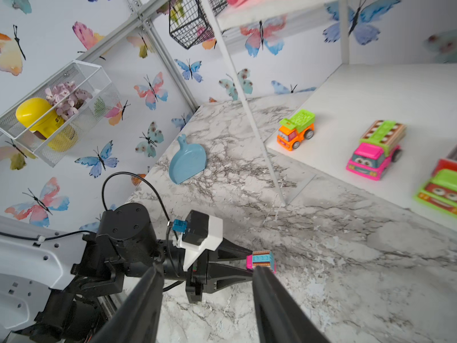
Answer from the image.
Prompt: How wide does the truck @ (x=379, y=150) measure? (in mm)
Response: about 41 mm

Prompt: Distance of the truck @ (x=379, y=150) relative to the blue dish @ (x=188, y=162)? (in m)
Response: about 0.525 m

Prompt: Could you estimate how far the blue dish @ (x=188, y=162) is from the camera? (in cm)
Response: about 66.1 cm

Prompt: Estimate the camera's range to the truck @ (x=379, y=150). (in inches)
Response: about 7.1 in

